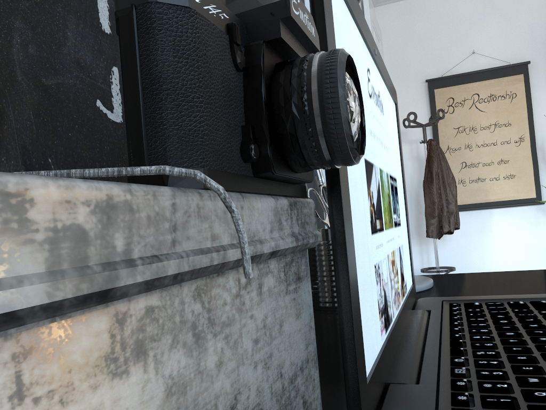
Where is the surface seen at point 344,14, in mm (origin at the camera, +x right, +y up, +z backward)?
(50, 138, -328)

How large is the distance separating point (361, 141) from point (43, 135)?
0.39 meters

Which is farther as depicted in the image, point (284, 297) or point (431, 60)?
point (431, 60)

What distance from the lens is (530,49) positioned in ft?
12.3

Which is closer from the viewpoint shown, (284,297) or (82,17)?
(284,297)

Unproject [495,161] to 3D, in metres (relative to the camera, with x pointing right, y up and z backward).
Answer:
(1.80, 0.42, -3.83)

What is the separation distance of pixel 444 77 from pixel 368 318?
13.4ft

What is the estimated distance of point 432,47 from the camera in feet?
13.2

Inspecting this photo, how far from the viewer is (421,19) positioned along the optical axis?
4.05m

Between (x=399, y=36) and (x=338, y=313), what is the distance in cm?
431

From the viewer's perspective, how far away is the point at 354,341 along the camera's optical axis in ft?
0.82

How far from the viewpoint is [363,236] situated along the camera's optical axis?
318 millimetres

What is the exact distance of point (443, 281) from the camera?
95cm

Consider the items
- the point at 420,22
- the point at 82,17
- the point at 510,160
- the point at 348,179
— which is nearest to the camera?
the point at 348,179

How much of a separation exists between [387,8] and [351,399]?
4437mm

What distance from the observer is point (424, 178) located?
11.7 feet

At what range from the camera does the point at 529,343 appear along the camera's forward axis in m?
0.41

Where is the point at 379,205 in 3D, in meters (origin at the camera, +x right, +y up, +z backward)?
(0.09, 0.01, -0.40)

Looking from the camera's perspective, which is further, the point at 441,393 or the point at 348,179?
the point at 441,393

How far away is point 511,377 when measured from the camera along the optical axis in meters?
0.33

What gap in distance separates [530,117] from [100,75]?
3.92 m

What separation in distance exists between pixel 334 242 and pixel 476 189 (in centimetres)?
399

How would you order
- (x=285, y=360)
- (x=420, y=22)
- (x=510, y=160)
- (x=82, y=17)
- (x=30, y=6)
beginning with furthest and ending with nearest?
1. (x=420, y=22)
2. (x=510, y=160)
3. (x=82, y=17)
4. (x=30, y=6)
5. (x=285, y=360)
